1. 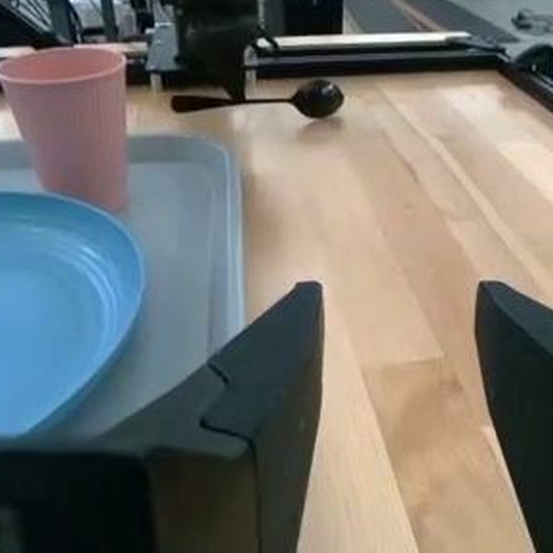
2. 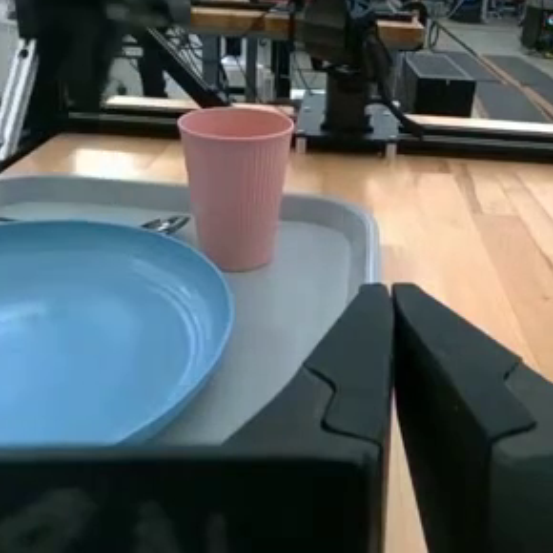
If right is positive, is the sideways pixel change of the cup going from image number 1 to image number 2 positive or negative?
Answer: positive
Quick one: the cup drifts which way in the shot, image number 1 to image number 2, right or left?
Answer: right
